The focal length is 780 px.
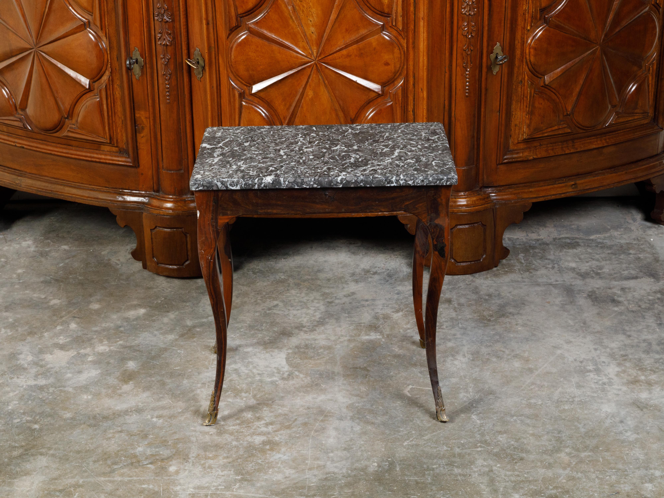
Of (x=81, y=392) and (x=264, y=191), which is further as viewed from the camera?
(x=81, y=392)

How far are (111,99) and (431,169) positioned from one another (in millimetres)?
1506

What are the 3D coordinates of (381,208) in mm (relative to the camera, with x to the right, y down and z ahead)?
(125, -103, 1974)

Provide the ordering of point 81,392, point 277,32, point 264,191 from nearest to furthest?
point 264,191
point 81,392
point 277,32

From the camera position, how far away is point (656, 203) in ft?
11.4

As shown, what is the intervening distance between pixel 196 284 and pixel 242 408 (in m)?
0.89

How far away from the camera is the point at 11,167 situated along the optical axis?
3.22m

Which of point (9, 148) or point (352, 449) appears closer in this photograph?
point (352, 449)

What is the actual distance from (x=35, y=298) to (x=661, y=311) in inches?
88.8

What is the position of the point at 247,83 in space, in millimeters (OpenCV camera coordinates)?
(-310, -608, 2855)

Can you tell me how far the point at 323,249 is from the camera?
3303 mm

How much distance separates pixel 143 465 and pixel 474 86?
1.76 m

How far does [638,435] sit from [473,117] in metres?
1.32

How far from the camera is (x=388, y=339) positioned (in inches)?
102

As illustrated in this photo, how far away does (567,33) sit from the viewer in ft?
9.41

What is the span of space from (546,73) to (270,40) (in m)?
1.03

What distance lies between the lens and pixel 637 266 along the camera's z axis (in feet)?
10.1

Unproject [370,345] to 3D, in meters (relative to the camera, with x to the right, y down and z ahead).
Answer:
(0.13, 0.32, 2.56)

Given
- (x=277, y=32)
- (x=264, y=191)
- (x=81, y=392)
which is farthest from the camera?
(x=277, y=32)

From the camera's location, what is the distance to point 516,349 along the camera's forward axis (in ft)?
8.21

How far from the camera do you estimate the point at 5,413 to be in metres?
2.20

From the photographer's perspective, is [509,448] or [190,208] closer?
[509,448]

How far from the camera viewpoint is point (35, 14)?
290 cm
